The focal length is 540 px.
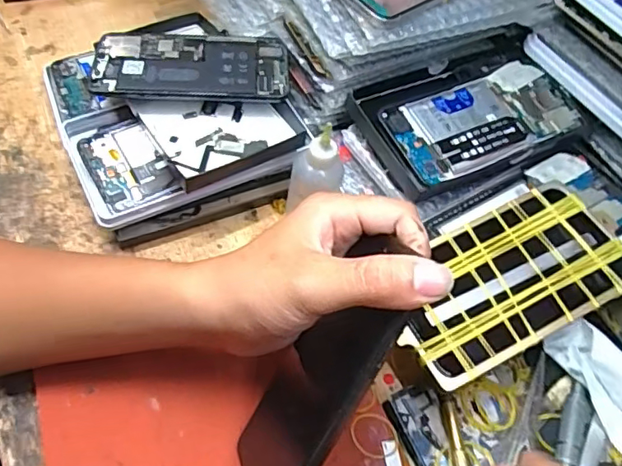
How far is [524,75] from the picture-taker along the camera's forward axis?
1.494ft

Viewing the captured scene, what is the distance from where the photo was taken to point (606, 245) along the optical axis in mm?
386

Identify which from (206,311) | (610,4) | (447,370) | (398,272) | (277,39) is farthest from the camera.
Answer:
(277,39)

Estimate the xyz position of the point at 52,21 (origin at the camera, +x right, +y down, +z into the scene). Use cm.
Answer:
(-25.1, -20.5, 48.0)

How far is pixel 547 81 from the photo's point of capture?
45.7 cm

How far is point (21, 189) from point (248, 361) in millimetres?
221

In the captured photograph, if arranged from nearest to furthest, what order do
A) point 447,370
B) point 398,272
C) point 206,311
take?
point 398,272
point 206,311
point 447,370

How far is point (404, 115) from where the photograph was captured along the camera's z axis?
41.7 cm

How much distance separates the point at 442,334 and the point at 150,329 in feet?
0.583

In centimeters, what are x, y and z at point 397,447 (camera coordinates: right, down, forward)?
(5.1, 13.1, 35.5)

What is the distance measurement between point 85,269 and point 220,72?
19.4 centimetres

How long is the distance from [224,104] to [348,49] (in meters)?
0.103

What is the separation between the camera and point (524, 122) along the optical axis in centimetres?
43.4

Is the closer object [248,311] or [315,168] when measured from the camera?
[248,311]

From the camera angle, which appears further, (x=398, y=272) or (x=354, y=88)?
(x=354, y=88)

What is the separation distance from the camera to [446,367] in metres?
0.347

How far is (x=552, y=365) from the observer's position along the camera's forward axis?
396 millimetres

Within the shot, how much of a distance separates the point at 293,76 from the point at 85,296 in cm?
26.0

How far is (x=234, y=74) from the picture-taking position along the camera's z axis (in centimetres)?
41.1

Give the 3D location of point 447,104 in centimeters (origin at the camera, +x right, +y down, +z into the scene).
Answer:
(10.5, -10.1, 42.8)

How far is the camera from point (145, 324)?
0.288 metres

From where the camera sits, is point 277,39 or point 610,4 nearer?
point 610,4

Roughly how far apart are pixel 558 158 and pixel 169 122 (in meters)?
0.301
